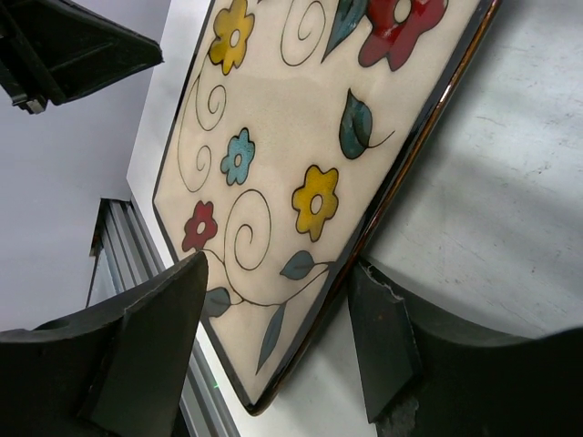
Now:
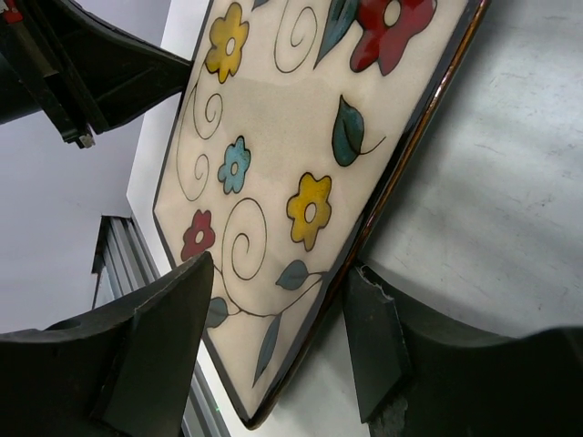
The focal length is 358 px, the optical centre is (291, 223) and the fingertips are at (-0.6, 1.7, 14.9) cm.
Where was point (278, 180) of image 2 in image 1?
[283, 172]
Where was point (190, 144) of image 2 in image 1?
[192, 135]
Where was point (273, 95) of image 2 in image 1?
[279, 87]
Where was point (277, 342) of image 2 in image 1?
[281, 331]
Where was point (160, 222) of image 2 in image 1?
[160, 213]
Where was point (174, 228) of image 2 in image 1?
[175, 218]
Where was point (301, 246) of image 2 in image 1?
[306, 237]
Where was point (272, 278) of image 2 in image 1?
[277, 268]
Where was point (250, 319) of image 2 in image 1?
[254, 308]
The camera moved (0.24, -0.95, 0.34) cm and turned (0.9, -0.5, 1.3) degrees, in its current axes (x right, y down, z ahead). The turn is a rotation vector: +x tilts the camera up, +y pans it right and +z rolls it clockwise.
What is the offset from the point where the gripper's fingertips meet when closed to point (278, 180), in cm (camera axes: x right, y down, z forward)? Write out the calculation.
Match in image 1: (283, 172)
Lens distortion: small
With the camera's turn undone = (283, 172) rotated by (-0.9, 0.5, -1.3) degrees = (285, 178)
Parallax in x = 285 - 278 = 7 px, too small to triangulate
Depth by eye ≈ 17.6 cm
Right of the camera = (x - centre x) · depth / focal length = (278 - 291) · 17.6 / 358 = -0.6 cm
Down from the camera = (y - centre y) · depth / focal length = (180 - 223) · 17.6 / 358 = -2.1 cm
From the fingertips = (right, down, depth) - fingertips = (-0.6, -2.1, 17.6) - (-0.6, 1.7, 14.9) = (0.0, -3.8, 2.7) cm
Would closing now pinch that exact spot? no
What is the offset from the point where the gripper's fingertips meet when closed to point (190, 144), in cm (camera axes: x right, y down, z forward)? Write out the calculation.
Match in image 1: (192, 135)
Lens distortion: small
With the camera's turn undone = (192, 135) rotated by (-0.9, 0.5, -1.3) degrees = (194, 143)
Parallax in x = 194 - 190 = 4 px, too small to triangulate
Depth by eye ≈ 26.2 cm
Right of the camera = (x - centre x) · depth / focal length = (190 - 291) · 26.2 / 358 = -7.4 cm
Down from the camera = (y - centre y) · depth / focal length = (144 - 223) · 26.2 / 358 = -5.8 cm
From the fingertips = (right, down, depth) - fingertips = (-7.4, -5.8, 26.2) - (-0.6, 1.7, 14.9) = (-6.8, -7.5, 11.3) cm
Would closing now pinch that exact spot? no
